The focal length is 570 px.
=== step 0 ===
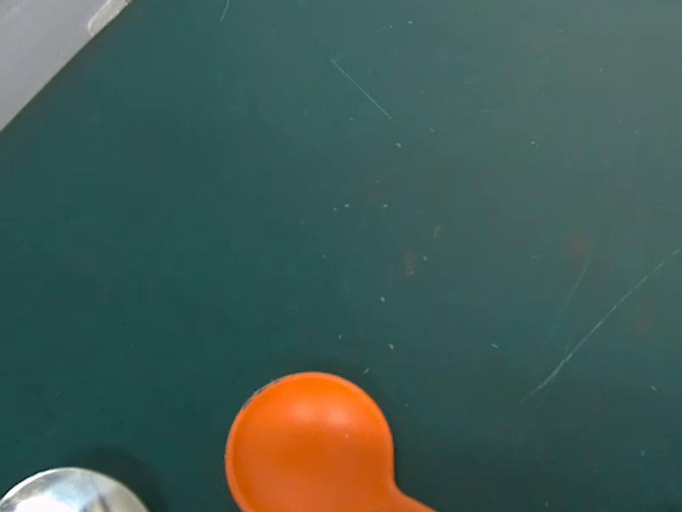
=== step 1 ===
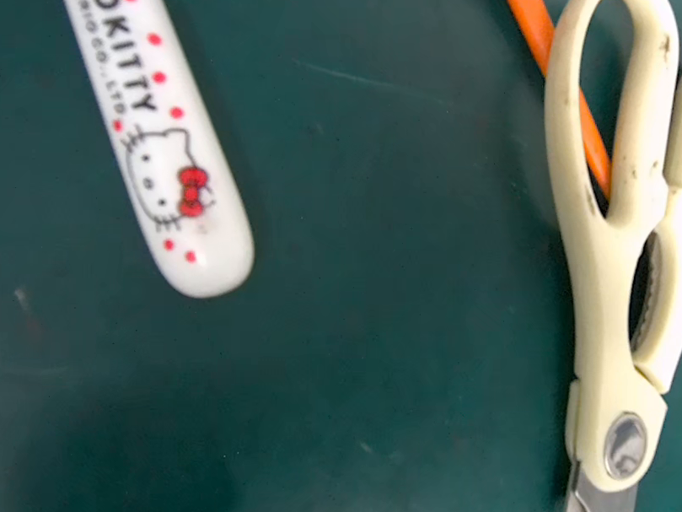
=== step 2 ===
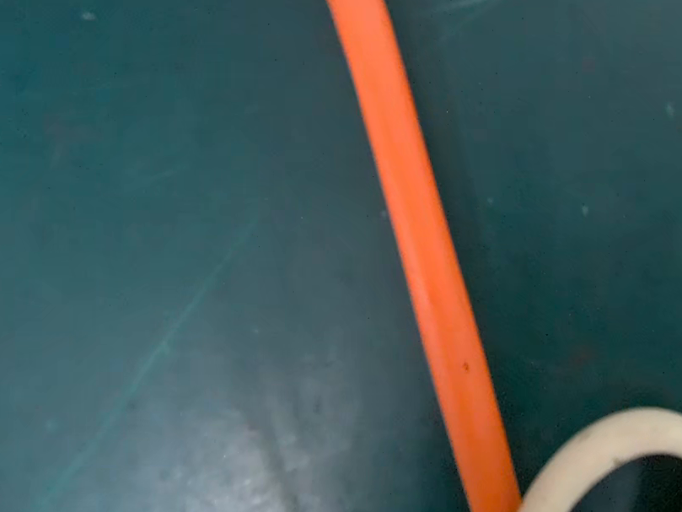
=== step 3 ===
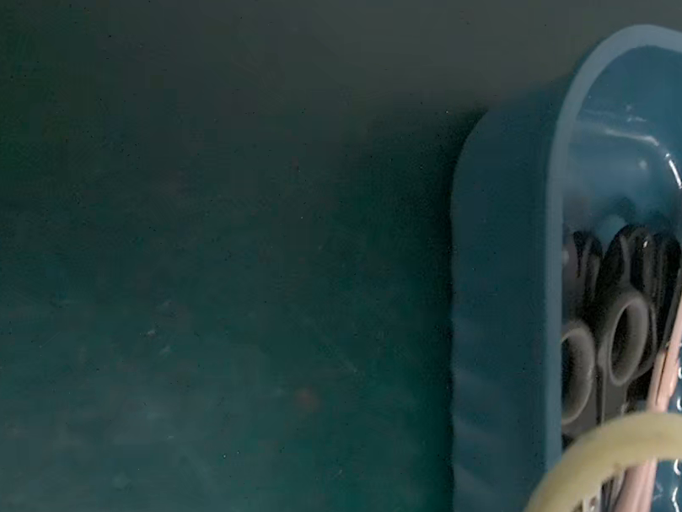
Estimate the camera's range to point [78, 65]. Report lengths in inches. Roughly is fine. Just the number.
6

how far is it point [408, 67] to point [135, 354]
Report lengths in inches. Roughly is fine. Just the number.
4

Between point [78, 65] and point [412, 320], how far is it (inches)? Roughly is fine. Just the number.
4

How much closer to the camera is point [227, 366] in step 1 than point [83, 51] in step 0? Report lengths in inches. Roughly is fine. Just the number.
8

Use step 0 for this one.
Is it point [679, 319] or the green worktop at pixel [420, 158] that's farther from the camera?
green worktop at pixel [420, 158]

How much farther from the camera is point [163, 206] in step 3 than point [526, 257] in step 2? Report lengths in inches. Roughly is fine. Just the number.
3

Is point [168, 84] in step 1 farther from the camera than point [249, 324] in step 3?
No.

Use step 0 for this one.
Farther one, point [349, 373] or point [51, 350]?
point [51, 350]

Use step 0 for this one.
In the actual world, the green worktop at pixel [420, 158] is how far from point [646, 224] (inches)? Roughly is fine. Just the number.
4

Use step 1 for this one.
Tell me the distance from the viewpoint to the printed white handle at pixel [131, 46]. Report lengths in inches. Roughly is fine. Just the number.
4

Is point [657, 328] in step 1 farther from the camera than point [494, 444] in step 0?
No.

